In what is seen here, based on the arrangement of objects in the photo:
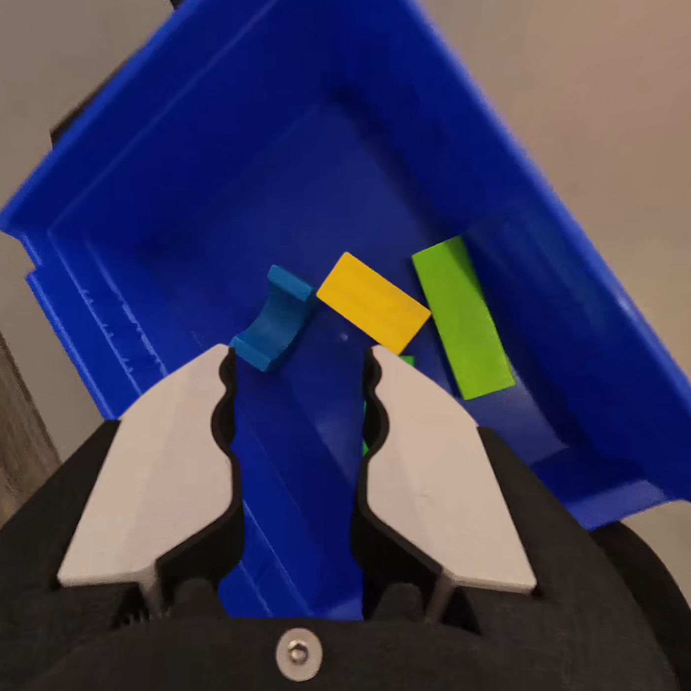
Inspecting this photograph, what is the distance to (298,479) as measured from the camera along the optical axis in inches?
10.86

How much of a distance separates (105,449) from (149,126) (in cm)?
19.3

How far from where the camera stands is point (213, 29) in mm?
186

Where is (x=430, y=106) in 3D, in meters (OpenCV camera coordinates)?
(0.034, -0.103, 0.187)

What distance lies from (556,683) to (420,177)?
0.793ft

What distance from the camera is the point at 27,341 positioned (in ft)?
1.042

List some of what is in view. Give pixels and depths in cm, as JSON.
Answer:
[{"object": "yellow flat block", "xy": [373, 303], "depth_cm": 23.2}, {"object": "blue bin", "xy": [471, 115], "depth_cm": 16.2}, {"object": "blue arch block", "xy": [273, 318], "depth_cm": 26.3}, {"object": "green flat block", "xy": [463, 316], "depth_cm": 23.9}]

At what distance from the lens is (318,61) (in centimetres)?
23.7

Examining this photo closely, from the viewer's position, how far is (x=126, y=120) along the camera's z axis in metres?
0.195

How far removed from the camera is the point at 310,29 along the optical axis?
0.708 ft

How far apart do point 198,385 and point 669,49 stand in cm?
29.0

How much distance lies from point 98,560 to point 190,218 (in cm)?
26.9

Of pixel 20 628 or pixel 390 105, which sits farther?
pixel 390 105

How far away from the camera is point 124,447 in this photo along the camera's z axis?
78mm

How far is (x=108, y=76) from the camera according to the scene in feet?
0.970

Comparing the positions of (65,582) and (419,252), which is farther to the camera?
(419,252)

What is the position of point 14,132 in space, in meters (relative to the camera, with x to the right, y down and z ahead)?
(-0.275, -0.175, 0.313)
